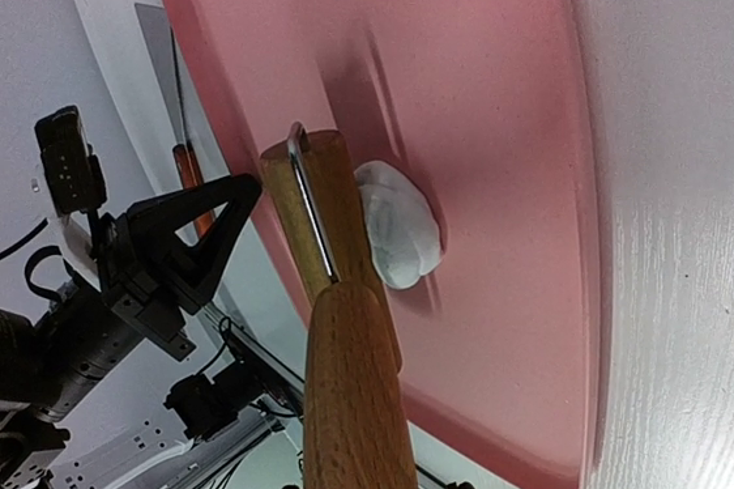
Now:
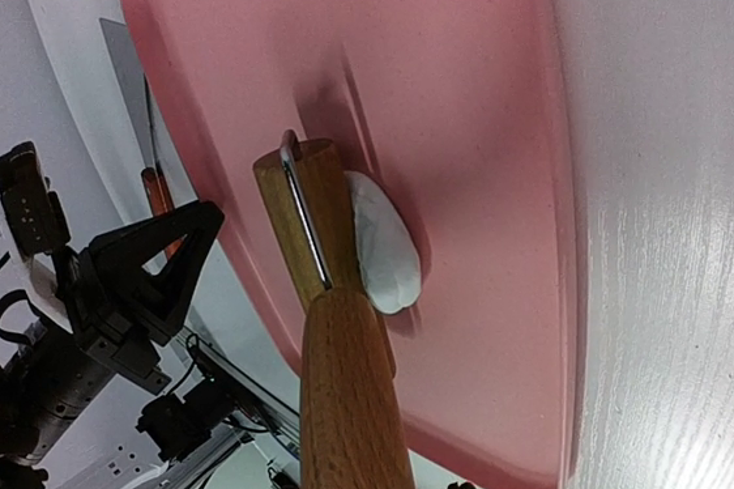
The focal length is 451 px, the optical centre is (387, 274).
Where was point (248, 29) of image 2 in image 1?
[278, 6]
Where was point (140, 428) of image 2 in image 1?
[168, 405]
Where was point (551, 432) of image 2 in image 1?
[574, 417]
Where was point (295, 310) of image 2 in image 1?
hidden
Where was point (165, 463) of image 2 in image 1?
[190, 441]
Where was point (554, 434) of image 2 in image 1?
[576, 420]
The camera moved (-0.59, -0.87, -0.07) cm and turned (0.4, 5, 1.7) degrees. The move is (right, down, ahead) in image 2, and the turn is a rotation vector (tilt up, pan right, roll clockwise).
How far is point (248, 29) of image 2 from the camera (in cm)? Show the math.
Match in image 1: (278, 6)
Lens distortion: too large to triangulate
Estimated depth ≈ 13.7 cm
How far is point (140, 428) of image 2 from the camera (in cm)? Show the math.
Match in image 1: (168, 405)
Lens distortion: too large to triangulate
Estimated depth ≈ 49.7 cm
